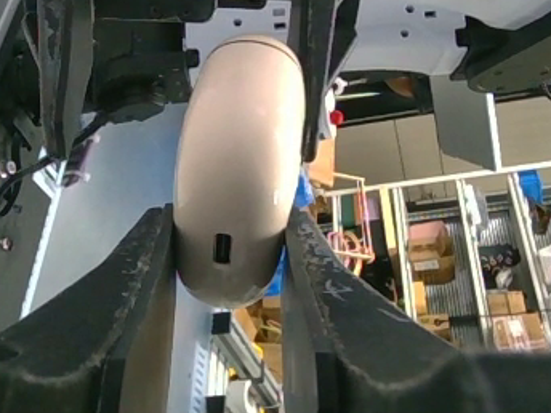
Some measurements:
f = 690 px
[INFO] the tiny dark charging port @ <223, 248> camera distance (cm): 12.5
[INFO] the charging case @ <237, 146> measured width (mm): 22
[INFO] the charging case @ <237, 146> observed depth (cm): 11.9
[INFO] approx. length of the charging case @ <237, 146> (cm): 5.2
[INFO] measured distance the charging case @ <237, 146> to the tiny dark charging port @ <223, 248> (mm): 20
